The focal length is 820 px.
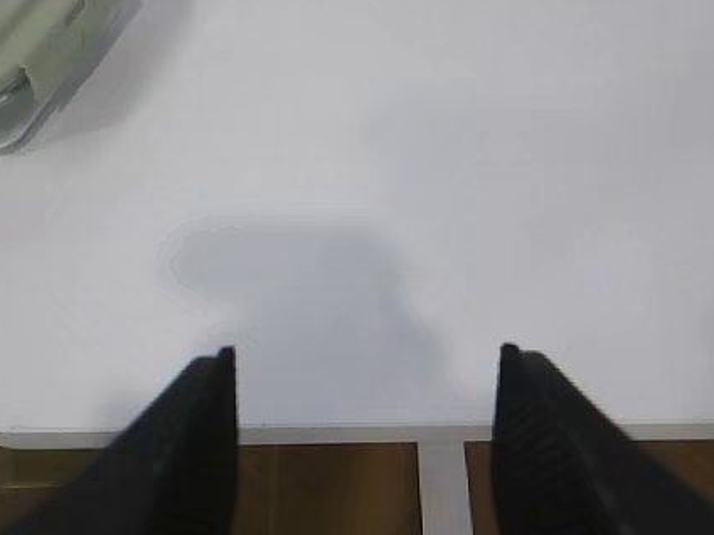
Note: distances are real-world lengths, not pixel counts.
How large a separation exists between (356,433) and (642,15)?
305 millimetres

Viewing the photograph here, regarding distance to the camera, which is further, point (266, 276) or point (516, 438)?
point (266, 276)

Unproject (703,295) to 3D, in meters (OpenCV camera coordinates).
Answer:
(0.155, 0.012, 0.370)

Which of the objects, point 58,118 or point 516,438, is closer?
point 516,438

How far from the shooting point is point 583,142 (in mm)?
418

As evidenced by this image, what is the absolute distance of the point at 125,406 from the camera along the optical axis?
1.083 feet

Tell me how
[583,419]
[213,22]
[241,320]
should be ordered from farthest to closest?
[213,22]
[241,320]
[583,419]

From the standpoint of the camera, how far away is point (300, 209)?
387 millimetres

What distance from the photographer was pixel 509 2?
1.563 feet

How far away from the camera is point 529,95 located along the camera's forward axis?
43.5cm

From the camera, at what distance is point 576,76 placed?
0.444 m

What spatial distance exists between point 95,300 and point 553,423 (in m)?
0.293

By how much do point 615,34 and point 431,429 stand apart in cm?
26.5

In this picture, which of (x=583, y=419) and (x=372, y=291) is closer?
(x=583, y=419)

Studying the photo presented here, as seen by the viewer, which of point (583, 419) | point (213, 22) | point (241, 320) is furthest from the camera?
point (213, 22)

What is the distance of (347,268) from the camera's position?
1.213ft

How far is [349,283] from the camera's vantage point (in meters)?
0.365

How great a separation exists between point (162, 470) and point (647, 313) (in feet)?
1.031

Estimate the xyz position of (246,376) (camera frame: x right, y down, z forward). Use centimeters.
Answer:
(-4.5, 4.4, 33.9)

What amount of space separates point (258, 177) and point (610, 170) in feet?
0.571

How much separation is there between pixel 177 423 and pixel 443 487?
3.792 feet

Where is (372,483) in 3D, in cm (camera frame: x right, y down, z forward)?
(2.4, 32.0, 124.1)

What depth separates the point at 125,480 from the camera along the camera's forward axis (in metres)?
0.085
